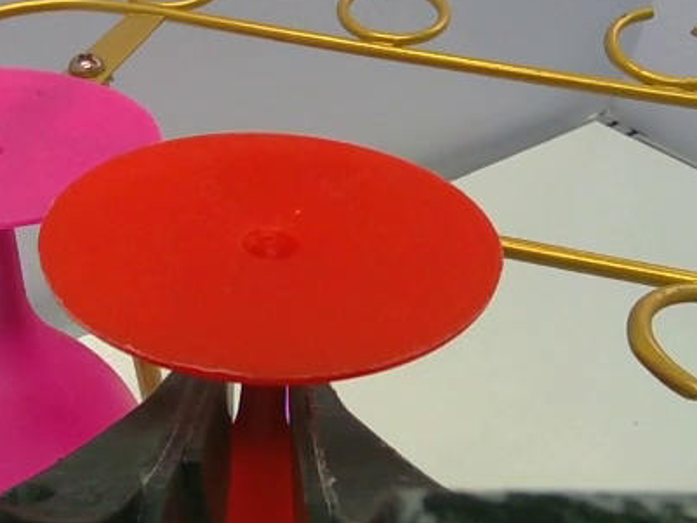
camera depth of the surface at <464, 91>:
75.6 centimetres
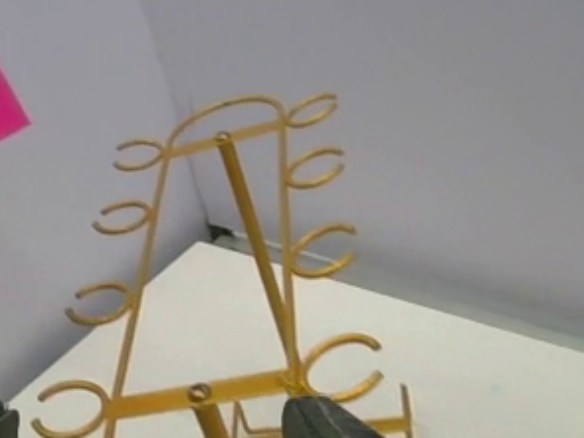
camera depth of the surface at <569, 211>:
72.2 centimetres
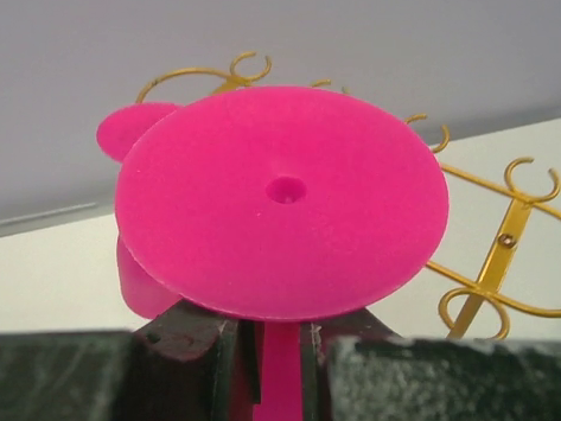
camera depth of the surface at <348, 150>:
11.2 centimetres
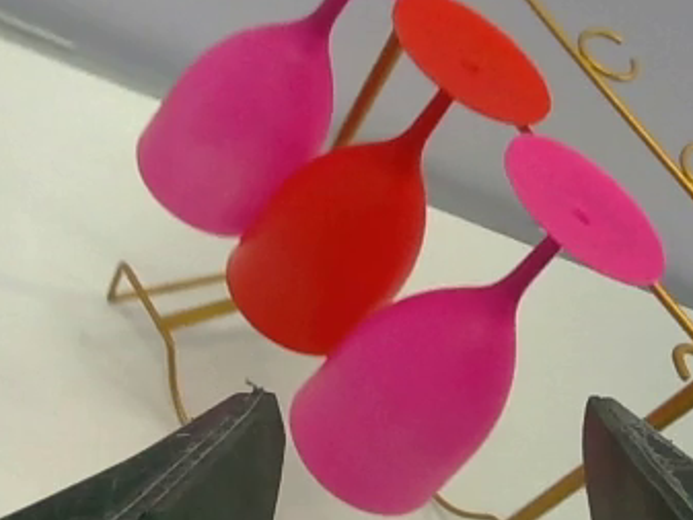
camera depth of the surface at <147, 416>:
54.1 centimetres
